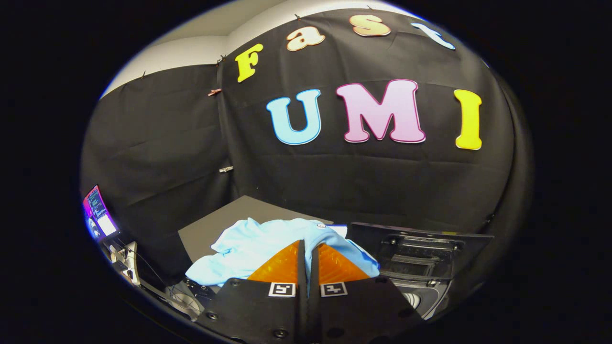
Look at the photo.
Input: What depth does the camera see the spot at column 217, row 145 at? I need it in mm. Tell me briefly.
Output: Roughly 960 millimetres.
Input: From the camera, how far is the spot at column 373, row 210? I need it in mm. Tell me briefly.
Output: Estimated at 760 millimetres.
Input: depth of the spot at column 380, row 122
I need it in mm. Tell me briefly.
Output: Its depth is about 582 millimetres.
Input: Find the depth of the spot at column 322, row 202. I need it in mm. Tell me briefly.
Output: About 887 millimetres from the camera.
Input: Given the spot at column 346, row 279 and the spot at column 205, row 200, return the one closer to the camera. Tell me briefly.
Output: The spot at column 346, row 279, it seems.
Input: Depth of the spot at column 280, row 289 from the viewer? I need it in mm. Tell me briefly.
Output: Its depth is about 60 millimetres.
